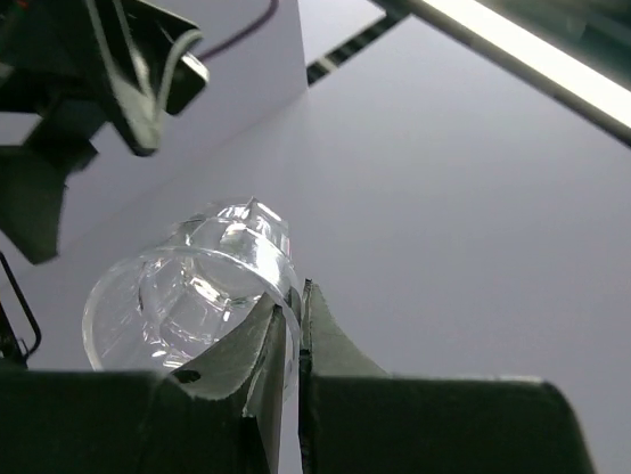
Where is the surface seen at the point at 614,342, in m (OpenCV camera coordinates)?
(0.423, 0.149, 0.632)

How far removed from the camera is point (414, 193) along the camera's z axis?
2.619ft

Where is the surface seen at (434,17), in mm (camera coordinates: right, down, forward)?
(577, -1064, 2164)

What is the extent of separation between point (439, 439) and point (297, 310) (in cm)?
9.4

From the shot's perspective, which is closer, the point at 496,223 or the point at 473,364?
the point at 473,364

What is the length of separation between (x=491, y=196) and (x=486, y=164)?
70 mm

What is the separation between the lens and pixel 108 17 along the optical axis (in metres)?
0.210

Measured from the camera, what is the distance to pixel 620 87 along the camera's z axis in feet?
5.501

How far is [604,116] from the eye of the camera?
1779 mm

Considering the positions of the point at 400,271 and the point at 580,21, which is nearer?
the point at 400,271

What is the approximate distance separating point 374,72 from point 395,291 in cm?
51.1

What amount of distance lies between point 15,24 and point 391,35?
0.949m

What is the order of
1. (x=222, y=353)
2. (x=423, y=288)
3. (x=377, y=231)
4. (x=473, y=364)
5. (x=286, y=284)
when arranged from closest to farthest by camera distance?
1. (x=222, y=353)
2. (x=286, y=284)
3. (x=473, y=364)
4. (x=423, y=288)
5. (x=377, y=231)

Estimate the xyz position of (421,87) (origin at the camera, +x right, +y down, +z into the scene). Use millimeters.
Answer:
(221, -311, 929)

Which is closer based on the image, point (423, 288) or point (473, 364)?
point (473, 364)

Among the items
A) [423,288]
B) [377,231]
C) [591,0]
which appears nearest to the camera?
[423,288]

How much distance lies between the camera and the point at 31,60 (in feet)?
0.737

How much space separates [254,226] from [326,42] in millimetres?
1028

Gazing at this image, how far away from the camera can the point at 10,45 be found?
0.685 ft

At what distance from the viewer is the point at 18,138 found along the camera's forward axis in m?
0.633

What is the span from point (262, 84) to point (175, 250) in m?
0.811

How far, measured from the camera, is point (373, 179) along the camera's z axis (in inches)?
32.40

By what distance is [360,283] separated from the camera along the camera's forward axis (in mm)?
723
